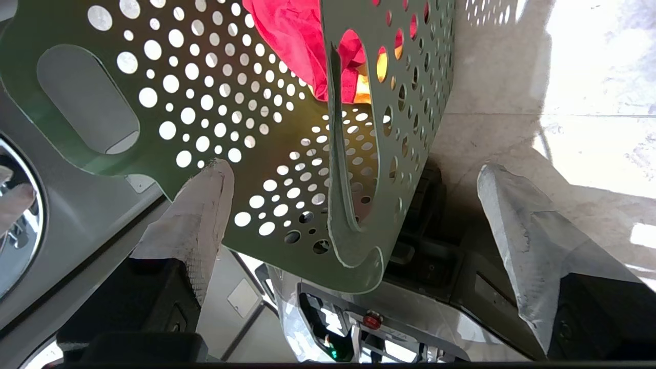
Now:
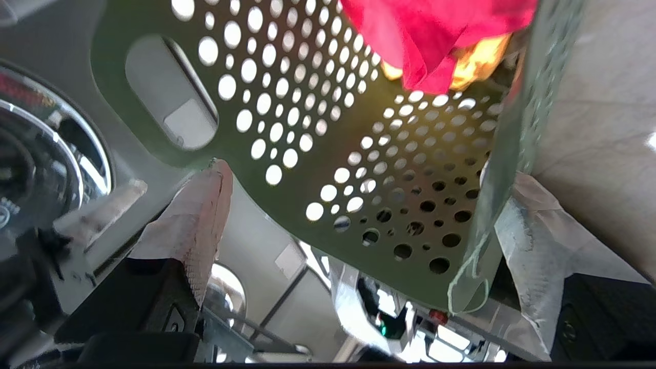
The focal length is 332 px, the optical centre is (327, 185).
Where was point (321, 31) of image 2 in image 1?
[244, 54]
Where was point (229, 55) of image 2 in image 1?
[150, 70]
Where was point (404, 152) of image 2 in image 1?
[327, 162]
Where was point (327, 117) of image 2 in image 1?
[255, 133]
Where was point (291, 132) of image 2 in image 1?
[218, 145]
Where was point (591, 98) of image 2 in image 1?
[483, 110]
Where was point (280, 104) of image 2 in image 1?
[205, 119]
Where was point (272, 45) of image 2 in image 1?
[195, 63]
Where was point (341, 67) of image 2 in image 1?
[267, 88]
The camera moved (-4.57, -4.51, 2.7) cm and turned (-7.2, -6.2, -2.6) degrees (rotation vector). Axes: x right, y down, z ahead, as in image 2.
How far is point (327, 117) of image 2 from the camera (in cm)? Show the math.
Same point in image 1: (255, 133)
Lens distortion: small
Without the rotation = (255, 133) rotated by (7.2, 6.2, 2.6) degrees = (294, 88)
Shift in x = 294 - 327 = -33 px
Pixels from centre = 294 - 327 = -33 px
Depth = (focal length · move right - pixels from centre · move ahead) / shift = (332 · (-4.57) - (-33) · 2.7) / (-33) = (-1517.24 - (-89.1)) / (-33) = -1428.14 / (-33) = 43.3 cm
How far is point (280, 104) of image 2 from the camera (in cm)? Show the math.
Same point in image 1: (205, 119)
Lens distortion: small
Without the rotation = (205, 119) rotated by (7.2, 6.2, 2.6) degrees = (245, 72)
Shift in x = 245 - 280 = -35 px
Pixels from centre = 245 - 327 = -82 px
Depth = (focal length · move right - pixels from centre · move ahead) / shift = (332 · (-4.57) - (-82) · 2.7) / (-35) = (-1517.24 - (-221.4)) / (-35) = -1295.84 / (-35) = 37.0 cm
